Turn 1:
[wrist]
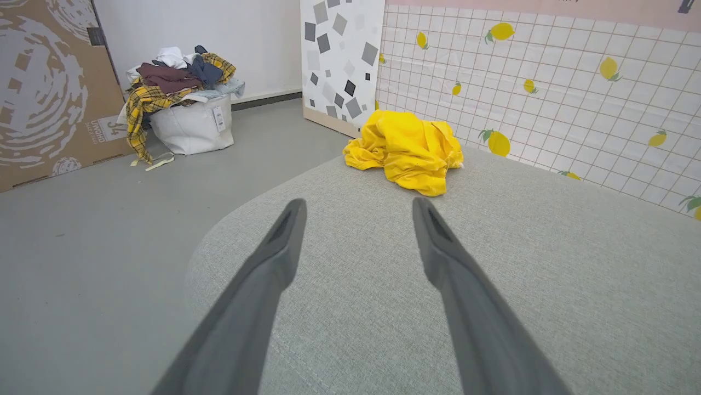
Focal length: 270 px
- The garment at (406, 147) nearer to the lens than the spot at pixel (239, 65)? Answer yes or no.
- yes
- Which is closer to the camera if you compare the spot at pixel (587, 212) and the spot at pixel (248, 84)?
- The spot at pixel (587, 212) is closer.
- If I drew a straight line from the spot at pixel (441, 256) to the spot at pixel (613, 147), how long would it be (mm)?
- Around 1032 mm.
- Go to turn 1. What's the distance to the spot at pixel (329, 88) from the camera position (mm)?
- Estimated at 1440 mm.
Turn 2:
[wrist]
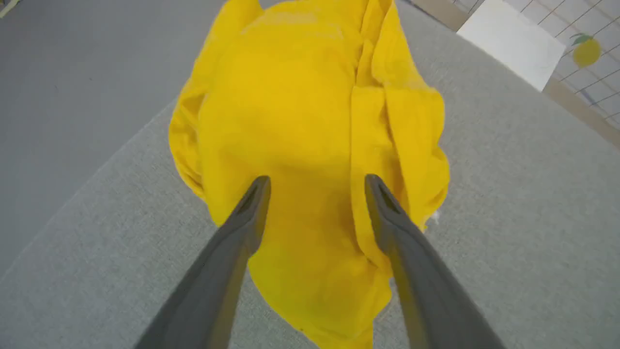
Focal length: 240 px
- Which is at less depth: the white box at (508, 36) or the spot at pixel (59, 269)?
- The spot at pixel (59, 269), by the look of it.
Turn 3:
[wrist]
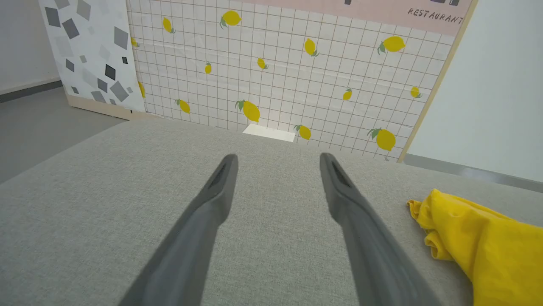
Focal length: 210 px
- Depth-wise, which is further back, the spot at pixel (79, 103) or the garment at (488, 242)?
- It's the spot at pixel (79, 103).
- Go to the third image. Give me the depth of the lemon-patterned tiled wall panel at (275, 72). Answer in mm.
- 850 mm, roughly.
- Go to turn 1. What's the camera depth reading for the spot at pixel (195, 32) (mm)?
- Looks like 1407 mm.
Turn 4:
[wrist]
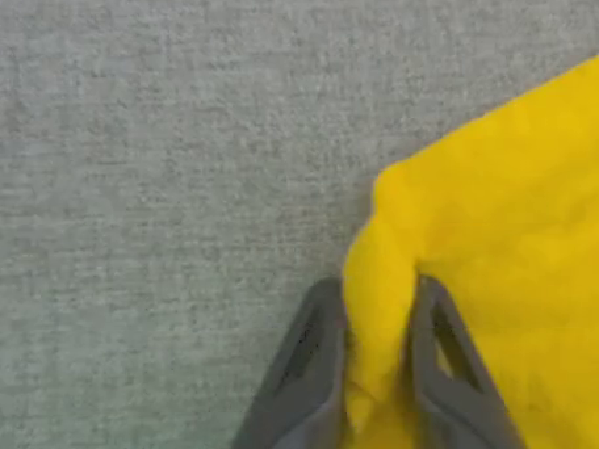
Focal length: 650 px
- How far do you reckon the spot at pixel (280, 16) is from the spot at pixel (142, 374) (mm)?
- Estimated: 60 mm.
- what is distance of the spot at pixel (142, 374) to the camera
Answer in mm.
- Roughly 96 mm.
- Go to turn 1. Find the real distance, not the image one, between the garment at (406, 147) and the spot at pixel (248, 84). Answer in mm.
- Straight line: 1690 mm.
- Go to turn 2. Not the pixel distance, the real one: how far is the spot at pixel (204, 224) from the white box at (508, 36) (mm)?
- Roughly 747 mm.
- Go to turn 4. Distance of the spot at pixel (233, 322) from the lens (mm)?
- Estimated at 97 mm.
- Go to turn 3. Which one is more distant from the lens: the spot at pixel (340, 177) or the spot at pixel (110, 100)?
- Probably the spot at pixel (110, 100).
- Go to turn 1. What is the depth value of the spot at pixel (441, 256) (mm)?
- Somewhere near 83 mm.
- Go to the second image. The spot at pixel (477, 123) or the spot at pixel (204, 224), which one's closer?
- The spot at pixel (204, 224) sits closer.
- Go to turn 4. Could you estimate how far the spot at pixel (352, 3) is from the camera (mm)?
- 107 mm from the camera.
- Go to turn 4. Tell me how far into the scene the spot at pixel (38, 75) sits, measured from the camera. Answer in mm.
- The depth is 105 mm.
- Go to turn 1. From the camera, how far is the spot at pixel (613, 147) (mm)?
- Looks like 768 mm.
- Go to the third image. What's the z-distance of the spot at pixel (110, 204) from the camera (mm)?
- 235 mm, roughly.
